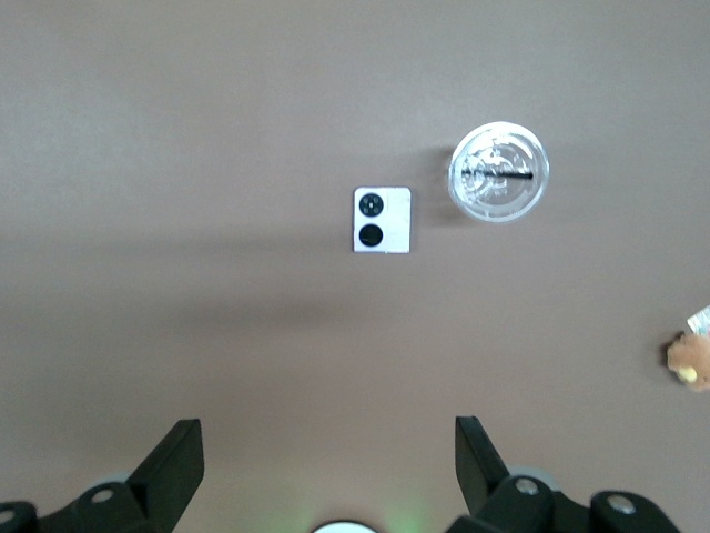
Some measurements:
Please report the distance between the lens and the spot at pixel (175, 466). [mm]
127
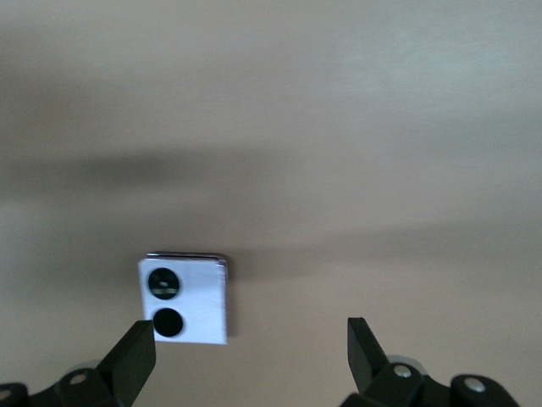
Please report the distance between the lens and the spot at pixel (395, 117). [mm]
255
